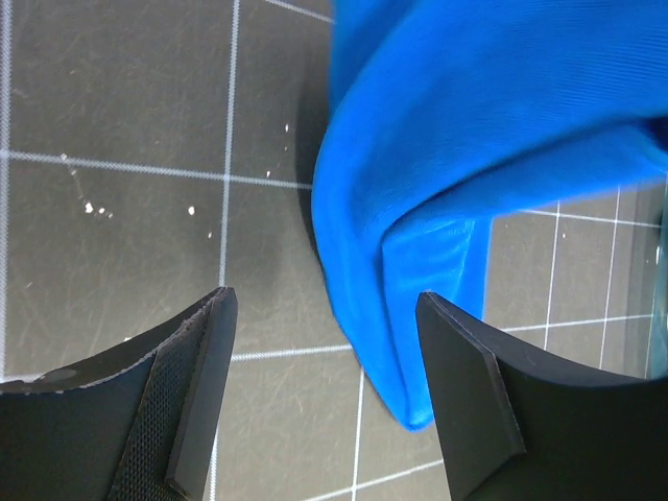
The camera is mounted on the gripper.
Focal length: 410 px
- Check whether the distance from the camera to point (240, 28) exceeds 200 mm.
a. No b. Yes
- b.
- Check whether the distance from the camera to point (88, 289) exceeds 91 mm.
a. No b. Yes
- b.
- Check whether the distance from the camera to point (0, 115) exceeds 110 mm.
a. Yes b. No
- a.
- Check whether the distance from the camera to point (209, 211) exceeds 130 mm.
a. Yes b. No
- a.
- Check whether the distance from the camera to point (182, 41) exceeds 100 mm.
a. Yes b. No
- a.
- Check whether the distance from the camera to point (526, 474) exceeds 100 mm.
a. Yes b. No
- b.
